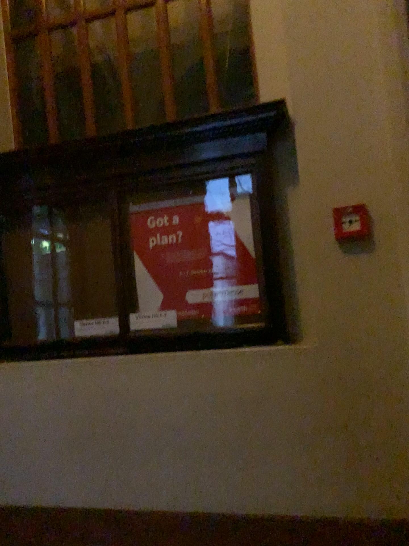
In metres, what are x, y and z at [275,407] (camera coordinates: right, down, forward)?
(0.32, 0.63, 2.04)

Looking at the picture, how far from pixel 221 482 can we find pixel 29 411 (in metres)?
1.06

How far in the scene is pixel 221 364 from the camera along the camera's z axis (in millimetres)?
2105

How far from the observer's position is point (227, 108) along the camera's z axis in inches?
90.5

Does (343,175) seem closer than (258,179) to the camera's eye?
Yes

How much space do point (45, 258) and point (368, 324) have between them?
1.69 meters

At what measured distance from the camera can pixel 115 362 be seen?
225cm

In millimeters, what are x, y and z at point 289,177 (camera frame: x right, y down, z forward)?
(412, -430, 2158)

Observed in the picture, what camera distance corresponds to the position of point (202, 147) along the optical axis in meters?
2.15

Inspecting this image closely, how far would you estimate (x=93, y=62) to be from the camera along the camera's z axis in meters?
2.70

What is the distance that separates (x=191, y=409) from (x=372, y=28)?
6.05 ft

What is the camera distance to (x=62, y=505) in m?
2.32

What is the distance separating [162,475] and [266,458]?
0.52m

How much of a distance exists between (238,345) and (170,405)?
1.47ft

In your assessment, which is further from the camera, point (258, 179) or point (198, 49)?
point (198, 49)

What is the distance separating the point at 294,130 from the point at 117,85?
3.96 ft

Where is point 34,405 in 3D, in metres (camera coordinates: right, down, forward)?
(-0.89, 0.72, 2.37)

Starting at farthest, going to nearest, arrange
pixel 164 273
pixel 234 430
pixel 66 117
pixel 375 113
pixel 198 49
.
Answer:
pixel 66 117, pixel 198 49, pixel 164 273, pixel 234 430, pixel 375 113

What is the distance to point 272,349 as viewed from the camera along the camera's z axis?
205 cm

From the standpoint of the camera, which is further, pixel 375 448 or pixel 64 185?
pixel 64 185

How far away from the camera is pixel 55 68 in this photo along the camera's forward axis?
8.99 feet

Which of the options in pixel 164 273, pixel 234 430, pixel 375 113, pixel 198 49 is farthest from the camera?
pixel 198 49

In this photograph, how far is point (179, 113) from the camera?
252 cm
